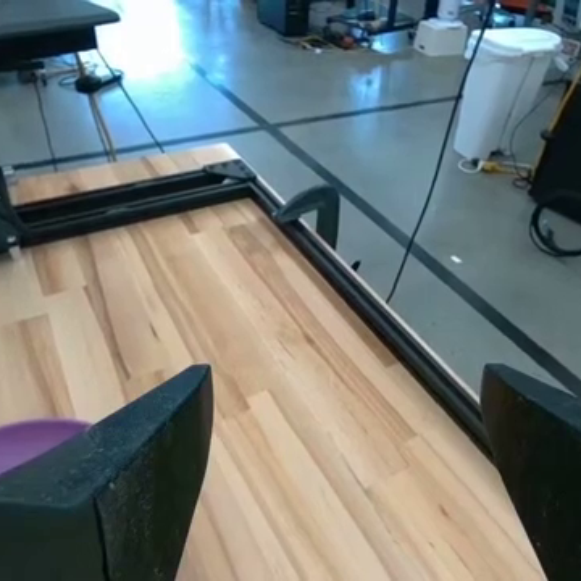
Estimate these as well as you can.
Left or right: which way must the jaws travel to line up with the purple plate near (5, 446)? left
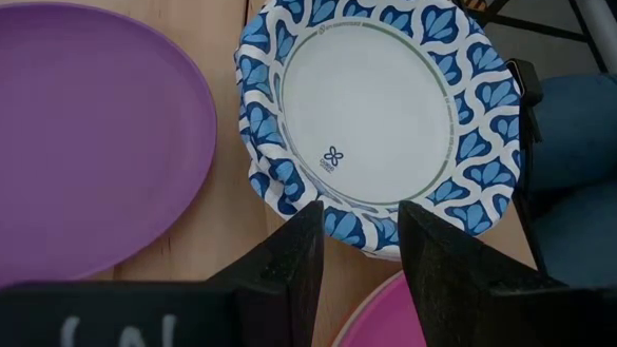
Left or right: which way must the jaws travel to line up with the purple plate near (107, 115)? left
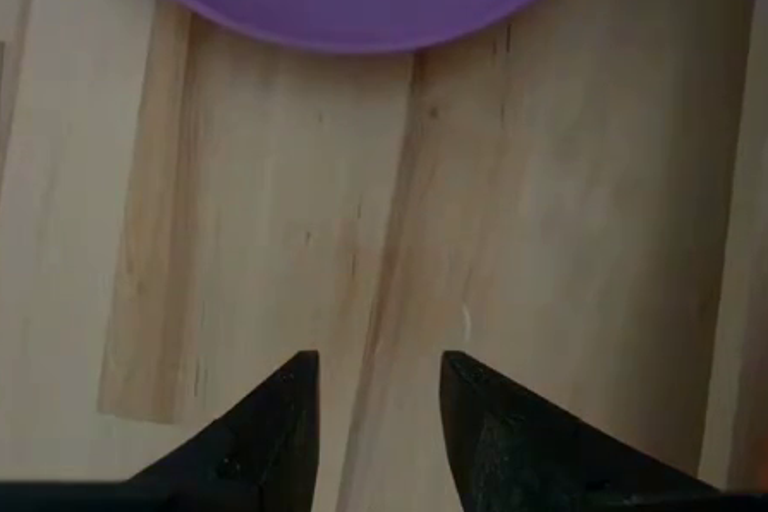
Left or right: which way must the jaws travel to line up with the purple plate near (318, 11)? left
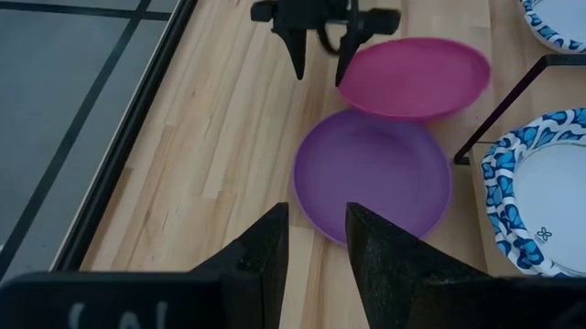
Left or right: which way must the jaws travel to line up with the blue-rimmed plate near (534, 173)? right
